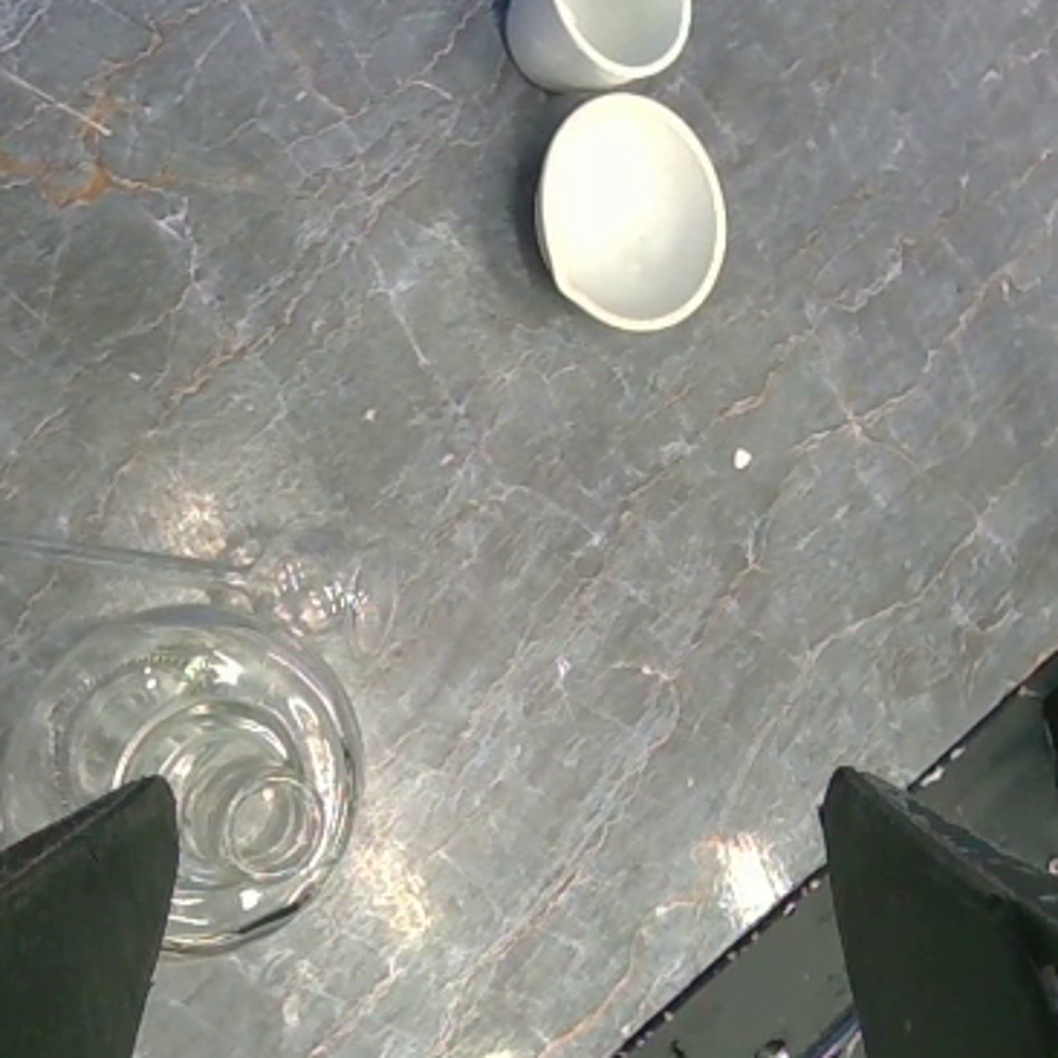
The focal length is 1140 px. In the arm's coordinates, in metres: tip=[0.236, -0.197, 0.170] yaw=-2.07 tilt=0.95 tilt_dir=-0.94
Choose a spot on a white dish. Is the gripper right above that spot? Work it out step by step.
White dish: pixel (631, 203)
Spot straight below the gripper: (181, 701)
Offset right in the image ~ 0.128 m
Offset up in the image ~ 0.141 m
Image right, in the arm's axes = (cos(yaw), sin(yaw)) = (cos(-2.07), sin(-2.07)) = (-0.479, -0.878)
Image up, in the arm's axes = (-sin(yaw), cos(yaw)) = (0.878, -0.479)
Move = offset right * image right + offset up * image up = 0.128 * (-0.479, -0.878) + 0.141 * (0.878, -0.479) = (0.062, -0.180) m
Target = tip + move = (0.236, -0.197) + (0.062, -0.180) = (0.298, -0.377) m
Length of the move = sqrt(0.062**2 + (-0.180)**2) = 0.190 m
Lined up (within 0.02 m)? 0.190 >= 0.02, so no
